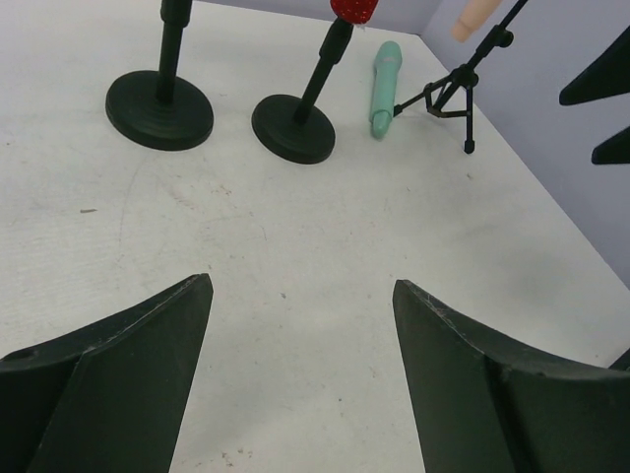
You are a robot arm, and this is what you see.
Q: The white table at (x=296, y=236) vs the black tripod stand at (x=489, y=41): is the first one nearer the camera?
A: Yes
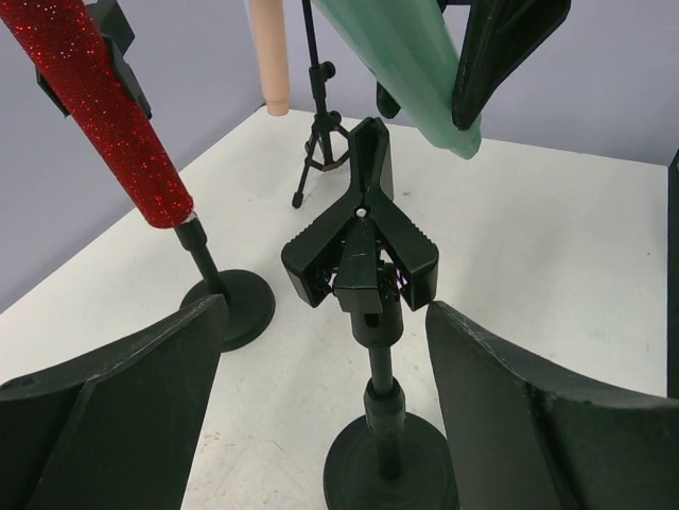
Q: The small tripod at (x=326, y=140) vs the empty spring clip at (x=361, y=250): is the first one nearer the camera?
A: No
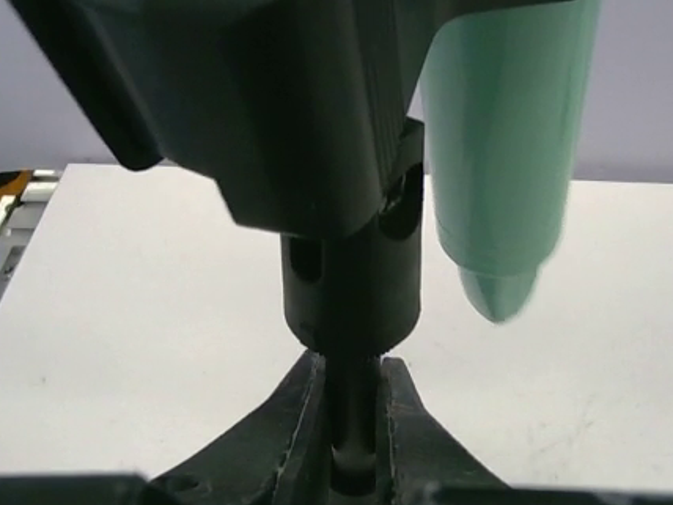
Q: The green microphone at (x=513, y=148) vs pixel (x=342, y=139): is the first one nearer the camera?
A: No
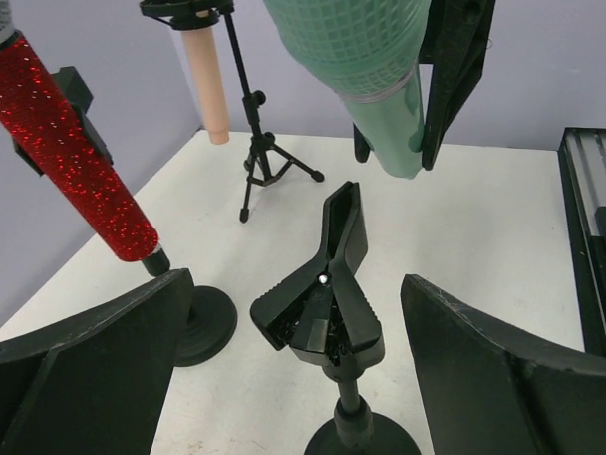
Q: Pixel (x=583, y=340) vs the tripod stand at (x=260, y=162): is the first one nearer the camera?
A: Yes
